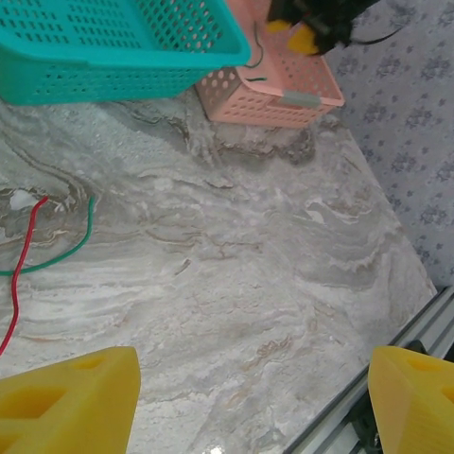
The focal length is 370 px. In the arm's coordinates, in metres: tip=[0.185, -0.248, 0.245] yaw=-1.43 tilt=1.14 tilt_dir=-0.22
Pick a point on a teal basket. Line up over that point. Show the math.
Teal basket: at (45, 51)
Where the gripper would land: (50, 427)
Error right in the image ≈ -0.084 m
Error up in the image ≈ 0.210 m
Image right, in the arm's axes = (cos(yaw), sin(yaw)) = (cos(-1.43), sin(-1.43)) = (0.140, -0.990)
Image up, in the arm's axes = (-sin(yaw), cos(yaw)) = (0.990, 0.140)
Move = error right × image right + error up × image up = -0.084 × (0.140, -0.990) + 0.210 × (0.990, 0.140) = (0.196, 0.113) m
New position = tip + move = (0.185, -0.248) + (0.196, 0.113) = (0.381, -0.135) m
Distance to move = √(0.196² + 0.113²) = 0.226 m
Lined up before moving (within 0.02 m)? 0.226 ≥ 0.02, so no
